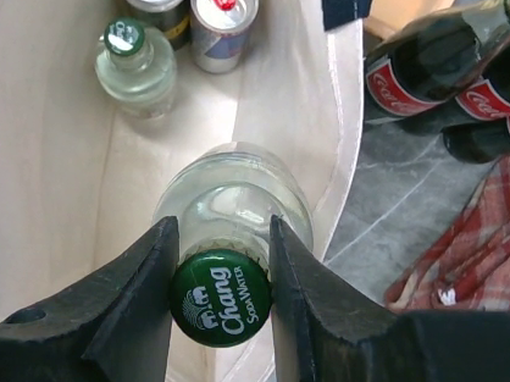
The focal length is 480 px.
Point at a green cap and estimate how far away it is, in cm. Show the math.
Location: (221, 288)
Endpoints: (170, 298), (271, 298)
Size in pixels = 271 - 170 = 101 px
Physical size ≈ 2.7 cm
Depth = focal length * physical size / size in pixels = 480 * 2.7 / 101 = 12.8 cm
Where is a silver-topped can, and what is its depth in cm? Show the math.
Location: (223, 0)
Endpoints: (192, 20), (253, 20)
Size in pixels = 253 - 192 = 61 px
Physical size ≈ 4.6 cm
Depth = focal length * physical size / size in pixels = 480 * 4.6 / 61 = 36.2 cm
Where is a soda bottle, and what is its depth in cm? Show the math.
Location: (421, 67)
Endpoints: (446, 10), (478, 74)
Size in pixels = sqrt((478 - 446)^2 + (74 - 10)^2) = 72 px
Physical size ≈ 4.5 cm
Depth = focal length * physical size / size in pixels = 480 * 4.5 / 72 = 30.0 cm
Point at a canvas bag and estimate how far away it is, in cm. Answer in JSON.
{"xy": [61, 178], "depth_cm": 36.2}
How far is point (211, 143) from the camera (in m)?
0.488
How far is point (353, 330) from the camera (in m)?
0.067
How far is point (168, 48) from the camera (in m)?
0.381
